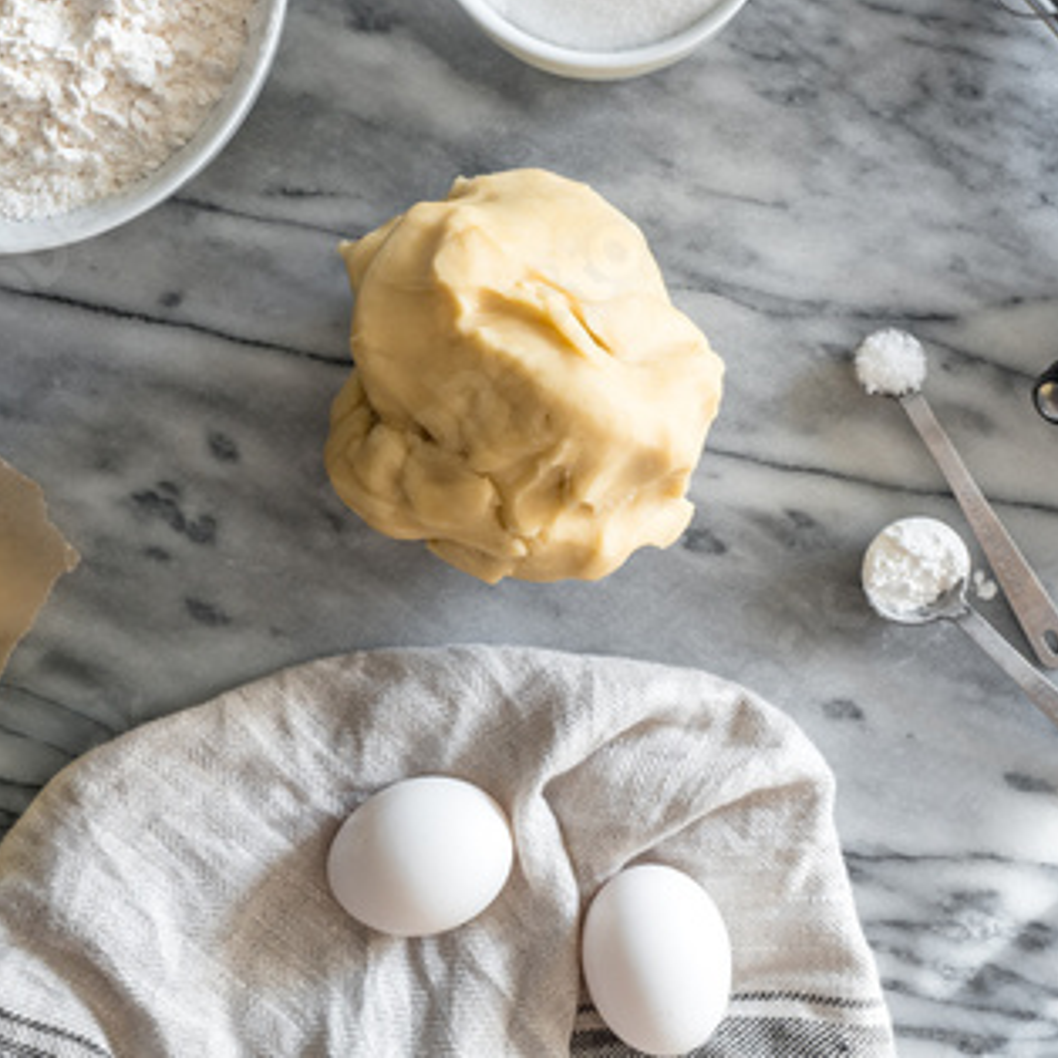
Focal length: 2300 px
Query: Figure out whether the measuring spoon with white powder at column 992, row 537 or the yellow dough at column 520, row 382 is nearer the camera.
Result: yellow dough
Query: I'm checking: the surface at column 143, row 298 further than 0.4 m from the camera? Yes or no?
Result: yes
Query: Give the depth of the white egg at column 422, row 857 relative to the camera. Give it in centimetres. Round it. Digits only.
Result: 68
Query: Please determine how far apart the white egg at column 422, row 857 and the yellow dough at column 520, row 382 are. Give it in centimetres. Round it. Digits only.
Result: 15
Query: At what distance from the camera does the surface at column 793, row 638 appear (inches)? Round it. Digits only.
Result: 29
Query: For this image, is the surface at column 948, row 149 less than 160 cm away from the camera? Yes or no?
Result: yes
